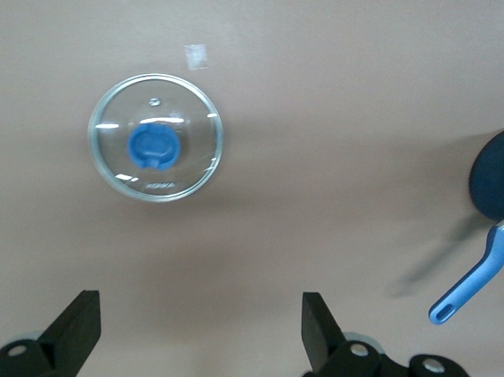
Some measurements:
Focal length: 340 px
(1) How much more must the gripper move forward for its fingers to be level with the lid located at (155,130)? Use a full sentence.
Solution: The axial distance from the jaws to the lid located at (155,130) is 10.6 inches.
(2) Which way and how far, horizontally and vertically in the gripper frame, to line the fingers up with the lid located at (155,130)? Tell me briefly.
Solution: The gripper should go 3.0 inches left and 3.4 inches up.
